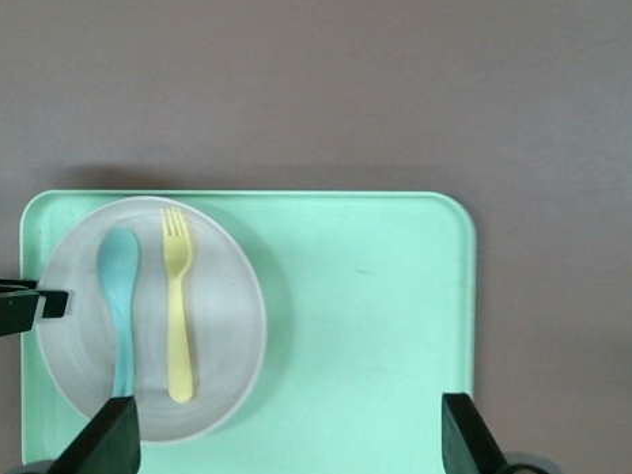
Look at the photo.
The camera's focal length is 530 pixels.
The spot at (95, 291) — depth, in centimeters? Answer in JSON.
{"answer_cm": 44}
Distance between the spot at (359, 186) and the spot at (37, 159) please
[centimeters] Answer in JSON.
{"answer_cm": 28}
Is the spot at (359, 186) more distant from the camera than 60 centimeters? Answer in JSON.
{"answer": false}
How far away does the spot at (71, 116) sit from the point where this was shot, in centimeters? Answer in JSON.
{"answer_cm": 45}
